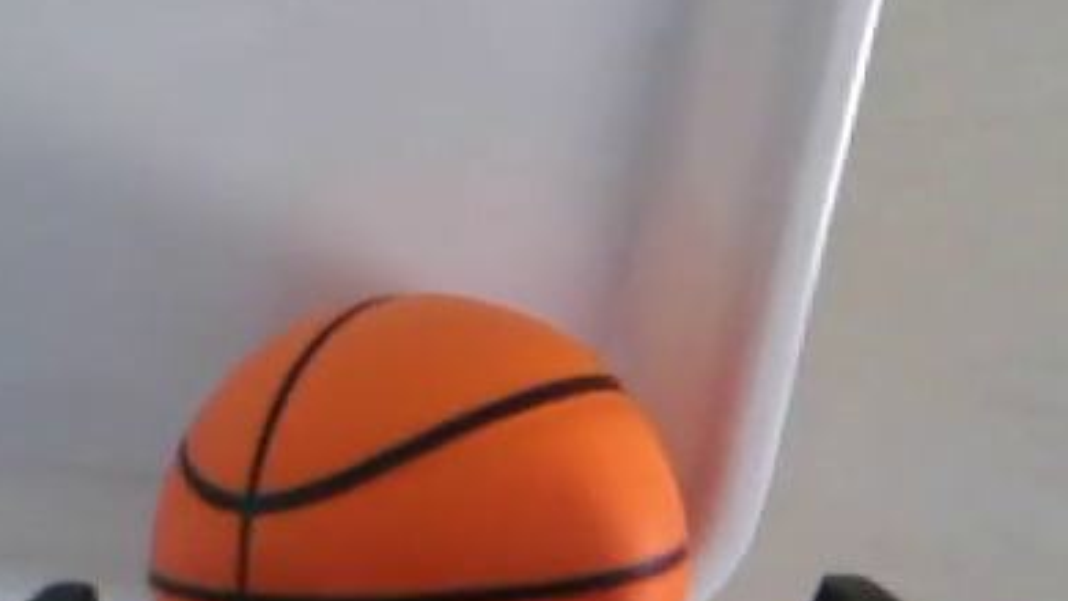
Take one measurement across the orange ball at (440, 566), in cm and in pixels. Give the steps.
Real span ≈ 5.5 cm
Edge pixels: (155, 566), (687, 566)
Span in the image = 687 - 155 = 532 px
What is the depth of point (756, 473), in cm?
17.7
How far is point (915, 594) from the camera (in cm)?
18.7
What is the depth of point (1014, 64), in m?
0.162
